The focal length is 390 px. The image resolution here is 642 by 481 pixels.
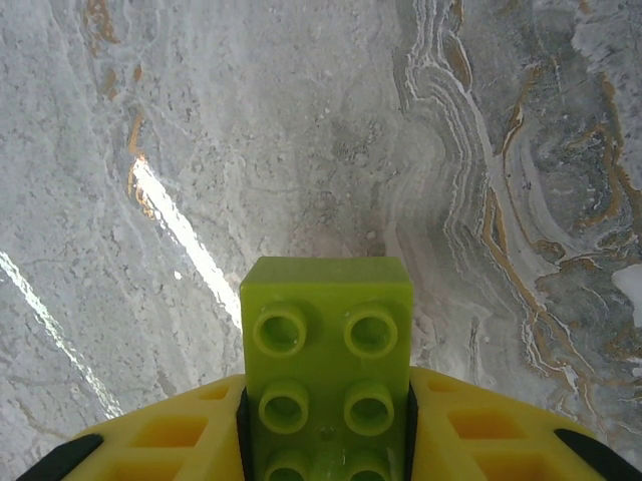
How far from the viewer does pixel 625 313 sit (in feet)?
0.415

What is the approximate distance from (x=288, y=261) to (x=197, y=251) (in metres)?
0.055

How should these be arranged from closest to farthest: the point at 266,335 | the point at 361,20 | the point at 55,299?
the point at 266,335 → the point at 361,20 → the point at 55,299

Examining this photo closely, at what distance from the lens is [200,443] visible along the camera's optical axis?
0.200 ft

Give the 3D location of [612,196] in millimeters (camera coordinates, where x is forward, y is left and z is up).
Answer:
(119, -89, 13)

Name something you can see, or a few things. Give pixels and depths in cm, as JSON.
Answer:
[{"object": "lime-green brick", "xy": [326, 332], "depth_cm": 7.6}]

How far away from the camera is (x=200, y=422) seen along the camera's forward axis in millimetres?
70

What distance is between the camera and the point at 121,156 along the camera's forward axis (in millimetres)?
127

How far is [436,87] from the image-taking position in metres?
0.115

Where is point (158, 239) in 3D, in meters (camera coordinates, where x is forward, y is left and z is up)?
(0.132, 0.055, 0.000)

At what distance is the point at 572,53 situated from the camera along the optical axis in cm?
11.0

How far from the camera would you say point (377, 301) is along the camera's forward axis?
7.4 cm

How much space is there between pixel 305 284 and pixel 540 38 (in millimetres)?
99

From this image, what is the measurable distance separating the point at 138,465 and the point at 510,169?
4.65 inches

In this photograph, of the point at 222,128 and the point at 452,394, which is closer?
the point at 452,394

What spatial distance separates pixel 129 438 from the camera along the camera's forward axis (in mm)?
62

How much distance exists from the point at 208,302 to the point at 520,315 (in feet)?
0.347

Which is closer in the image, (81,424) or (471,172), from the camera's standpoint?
(471,172)
